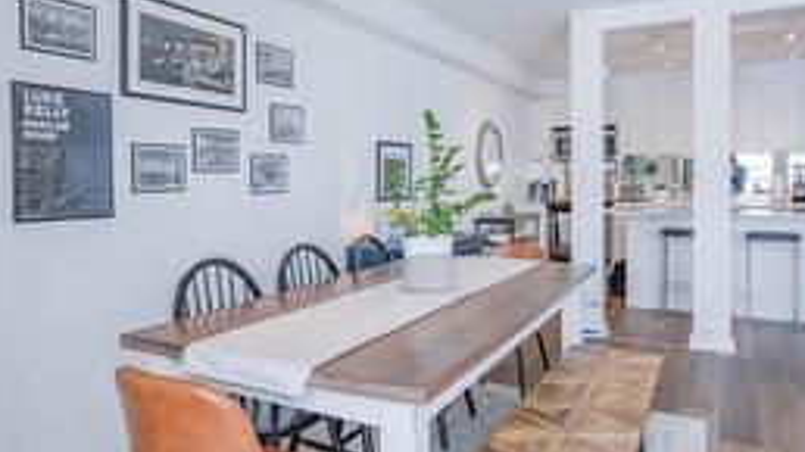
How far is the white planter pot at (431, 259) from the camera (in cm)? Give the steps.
Opposite edges: (428, 235), (428, 292)
Actual span ≈ 21.7 cm
Span in pixels = 292 - 235 = 57 px
Focal length ≈ 590 px
Depth = focal length · actual span / span in pixels = 590 · 21.7 / 57 = 224.6 cm
